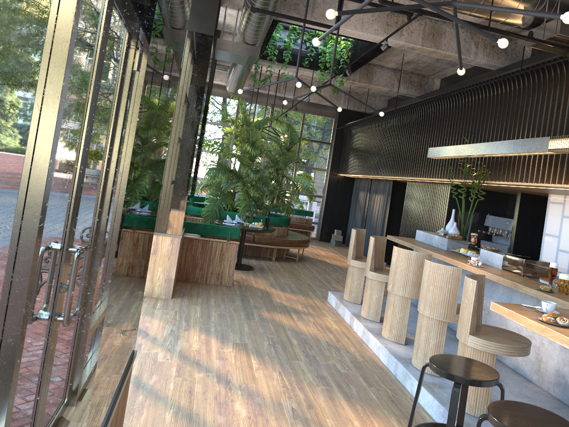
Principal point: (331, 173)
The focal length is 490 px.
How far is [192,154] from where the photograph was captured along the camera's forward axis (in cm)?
606

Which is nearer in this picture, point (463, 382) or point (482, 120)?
point (463, 382)

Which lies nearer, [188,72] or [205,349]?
[205,349]

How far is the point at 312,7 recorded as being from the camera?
7146 mm

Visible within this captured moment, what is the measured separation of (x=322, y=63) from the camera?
9941 mm

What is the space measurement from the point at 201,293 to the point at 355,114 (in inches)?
369

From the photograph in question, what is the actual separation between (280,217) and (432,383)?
739cm

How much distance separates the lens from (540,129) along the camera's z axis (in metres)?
6.02

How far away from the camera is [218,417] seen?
10.9 feet

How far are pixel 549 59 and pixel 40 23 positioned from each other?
567cm

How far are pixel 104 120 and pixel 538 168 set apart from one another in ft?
18.3

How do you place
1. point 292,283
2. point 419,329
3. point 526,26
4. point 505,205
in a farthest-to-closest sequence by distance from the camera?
point 505,205 → point 292,283 → point 526,26 → point 419,329

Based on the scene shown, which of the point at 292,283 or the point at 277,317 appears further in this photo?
the point at 292,283

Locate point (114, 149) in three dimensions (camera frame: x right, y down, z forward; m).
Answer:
(-0.55, -0.06, 1.24)

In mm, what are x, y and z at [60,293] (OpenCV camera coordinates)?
(-668, 294, 1216)

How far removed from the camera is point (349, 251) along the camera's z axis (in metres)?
6.80

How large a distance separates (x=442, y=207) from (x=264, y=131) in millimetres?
6036

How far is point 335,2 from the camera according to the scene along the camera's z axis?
7228mm

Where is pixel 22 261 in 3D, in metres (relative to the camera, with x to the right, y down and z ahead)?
(-0.75, 0.21, 1.20)

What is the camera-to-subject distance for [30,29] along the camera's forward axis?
1.19 meters

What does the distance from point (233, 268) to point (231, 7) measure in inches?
148

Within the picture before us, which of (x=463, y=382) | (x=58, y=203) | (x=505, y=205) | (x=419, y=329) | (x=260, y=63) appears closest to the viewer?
(x=58, y=203)

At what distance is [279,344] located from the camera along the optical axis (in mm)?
4948
